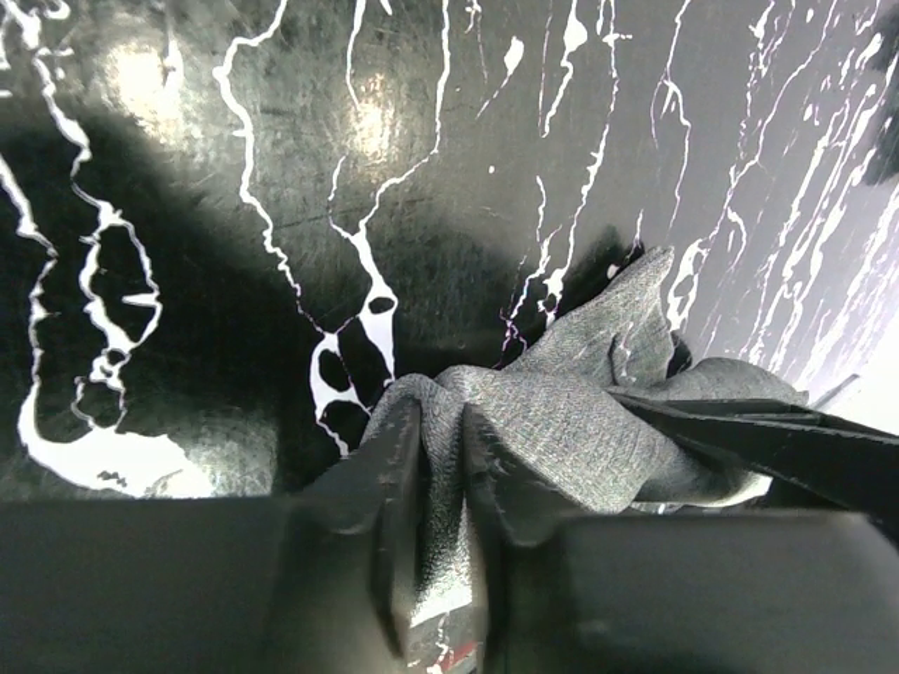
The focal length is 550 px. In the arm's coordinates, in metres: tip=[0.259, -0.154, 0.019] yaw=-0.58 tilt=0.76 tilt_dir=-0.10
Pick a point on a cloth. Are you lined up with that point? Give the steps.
Cloth: pixel (551, 407)
Where the gripper would land if it went straight down: (418, 393)
Offset right in the picture ≈ 0.030 m
Offset up in the picture ≈ -0.006 m
Picture right, in the arm's axes = (cos(yaw), sin(yaw)) = (cos(-0.58), sin(-0.58)) = (0.836, -0.548)
Picture up, in the arm's axes = (-sin(yaw), cos(yaw)) = (0.548, 0.836)
Move = offset right × picture right + offset up × picture up = 0.030 × (0.836, -0.548) + (-0.006) × (0.548, 0.836) = (0.022, -0.021) m
Target = tip + move = (0.259, -0.154) + (0.022, -0.021) = (0.281, -0.175) m
Distance to move = √(0.022² + (-0.021)²) = 0.030 m
Lined up (within 0.02 m)? 0.030 ≥ 0.02, so no
